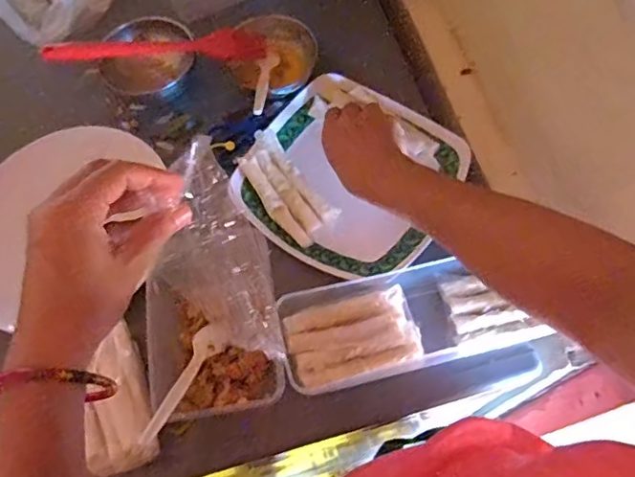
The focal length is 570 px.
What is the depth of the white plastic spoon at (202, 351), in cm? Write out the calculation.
Opposite edges: (223, 332), (138, 440)
Physical size parallel to the image plane ≈ 12.5 cm
Apparent size = √((223 - 138)² + (440 - 332)²) = 137 px
Distance from the camera = focal length × physical size / apparent size = 570 × 12.5 / 137 = 52.0 cm
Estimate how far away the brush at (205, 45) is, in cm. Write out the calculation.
Opposite edges: (41, 48), (266, 45)
Physical size parallel to the image plane ≈ 26.9 cm
Apparent size = √((266 - 41)² + (48 - 45)²) = 225 px
Distance from the camera = focal length × physical size / apparent size = 570 × 26.9 / 225 = 68.1 cm
